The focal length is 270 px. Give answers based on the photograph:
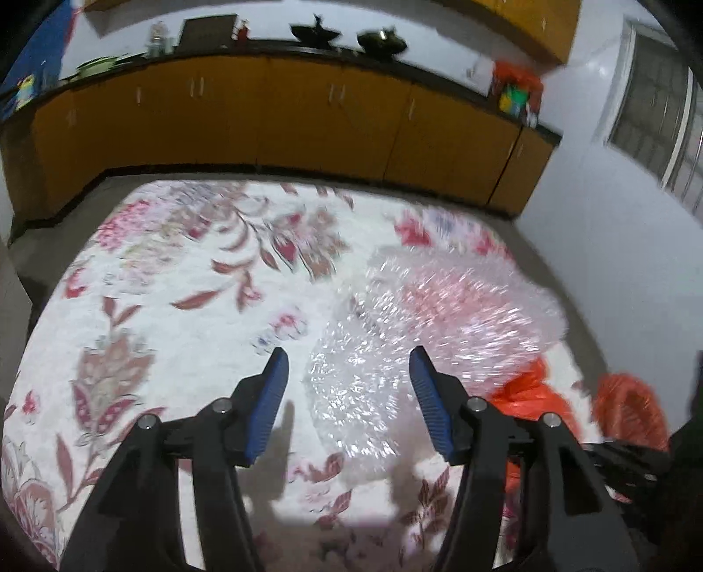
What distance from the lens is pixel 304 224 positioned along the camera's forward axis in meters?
0.278

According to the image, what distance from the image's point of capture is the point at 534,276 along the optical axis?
1.360 metres

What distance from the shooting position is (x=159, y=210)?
0.245 metres

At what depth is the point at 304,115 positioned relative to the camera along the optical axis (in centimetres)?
120.5

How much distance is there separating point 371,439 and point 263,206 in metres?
0.255

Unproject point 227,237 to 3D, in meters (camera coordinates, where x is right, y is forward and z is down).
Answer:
(-0.117, 0.239, -0.048)

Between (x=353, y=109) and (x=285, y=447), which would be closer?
(x=285, y=447)

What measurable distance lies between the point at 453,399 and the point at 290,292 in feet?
0.519

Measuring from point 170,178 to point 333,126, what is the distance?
0.998 meters

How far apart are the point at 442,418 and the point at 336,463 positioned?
0.294ft

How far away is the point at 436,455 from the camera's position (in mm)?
141

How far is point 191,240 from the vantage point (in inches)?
8.87

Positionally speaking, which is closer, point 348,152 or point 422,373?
point 422,373

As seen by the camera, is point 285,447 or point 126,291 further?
point 126,291

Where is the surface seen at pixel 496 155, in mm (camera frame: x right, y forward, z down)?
(959, 1420, -861)

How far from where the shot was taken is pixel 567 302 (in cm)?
127.5

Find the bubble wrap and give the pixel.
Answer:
[421, 325]

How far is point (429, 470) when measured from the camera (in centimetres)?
13.3
